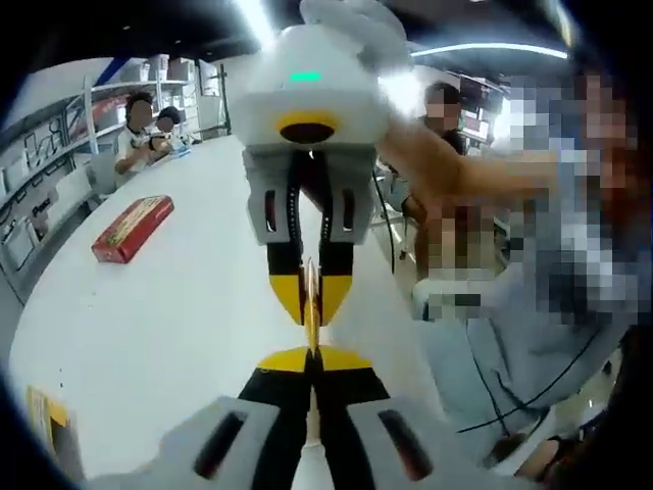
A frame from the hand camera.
whether the white table located at 173,316 is farther from the viewer than the pouch located at 310,319 Yes.
whether the point at 358,426 is farther from the viewer than the point at 207,394 No.
whether the point at 136,262 is farther from the viewer than the point at 272,120 Yes.
whether the point at 321,300 is farther from the viewer than the point at 444,357 No.
Estimate the distance from the camera to the point at 323,272. [m] Close to 0.143 m.
